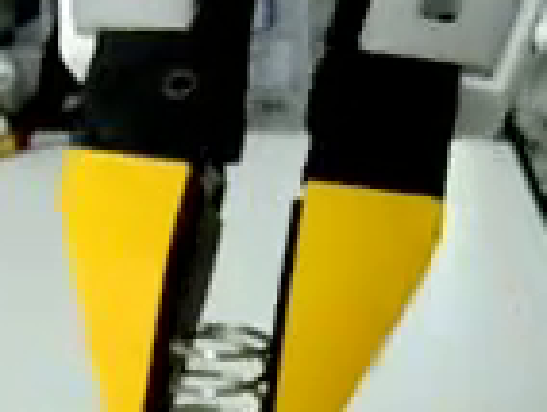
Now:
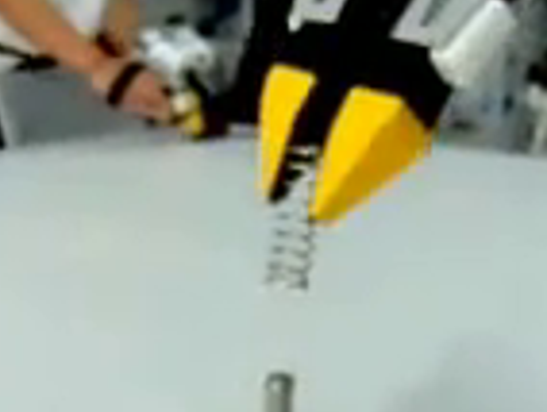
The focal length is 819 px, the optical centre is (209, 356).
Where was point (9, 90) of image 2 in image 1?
out of view
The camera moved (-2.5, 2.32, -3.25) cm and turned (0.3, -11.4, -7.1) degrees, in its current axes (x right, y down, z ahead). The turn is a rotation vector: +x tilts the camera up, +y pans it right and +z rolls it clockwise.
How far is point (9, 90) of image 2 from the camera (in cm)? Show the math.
Same point in image 1: out of view, so can't triangulate
Estimated depth ≈ 143.9 cm
